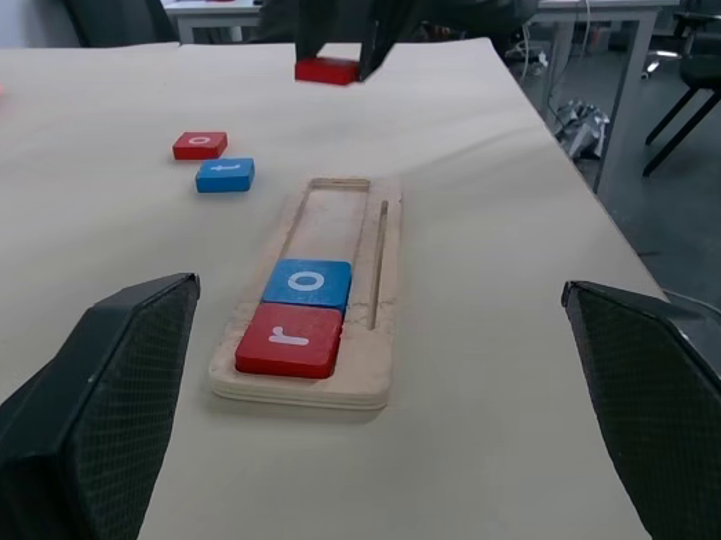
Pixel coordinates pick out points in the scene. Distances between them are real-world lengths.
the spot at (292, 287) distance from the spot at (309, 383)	46 mm
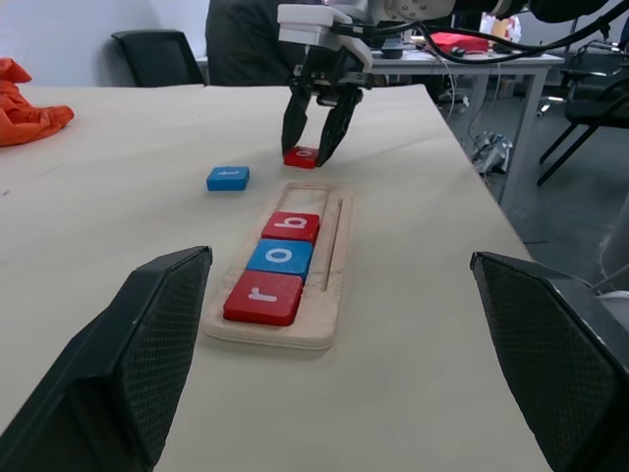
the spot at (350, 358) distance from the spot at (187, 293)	93 mm
